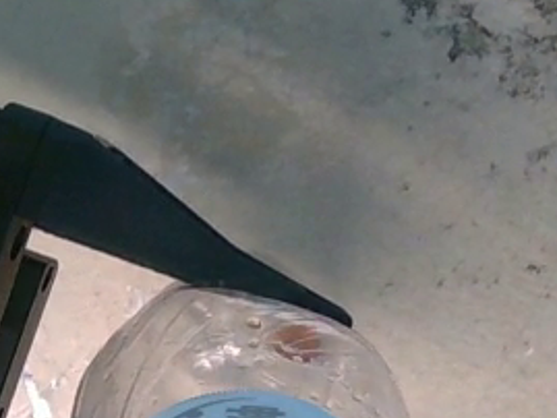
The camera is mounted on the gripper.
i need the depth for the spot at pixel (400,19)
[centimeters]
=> 35.0
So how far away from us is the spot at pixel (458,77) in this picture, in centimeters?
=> 34.7
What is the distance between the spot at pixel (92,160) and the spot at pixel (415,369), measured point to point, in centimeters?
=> 21.6
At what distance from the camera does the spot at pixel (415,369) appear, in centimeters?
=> 33.8
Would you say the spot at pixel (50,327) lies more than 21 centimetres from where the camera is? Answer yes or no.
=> Yes.
